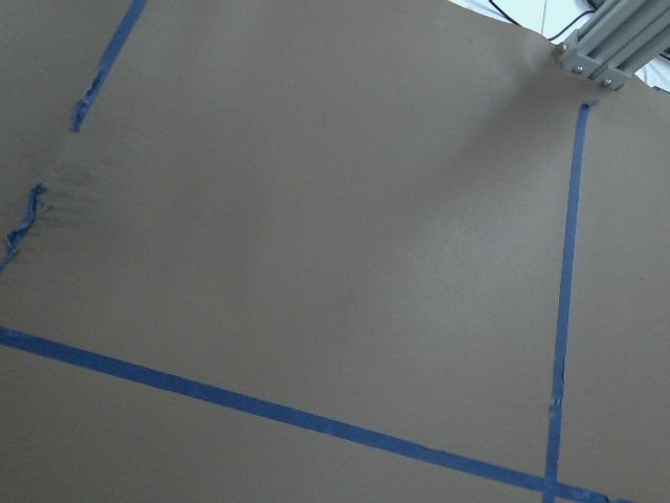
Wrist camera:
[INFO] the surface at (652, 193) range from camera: 45 cm.
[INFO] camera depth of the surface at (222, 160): 36 cm.
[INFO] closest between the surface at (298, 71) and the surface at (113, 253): The surface at (113, 253).
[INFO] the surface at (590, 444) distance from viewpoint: 36 cm.
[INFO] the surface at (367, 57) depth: 42 cm.
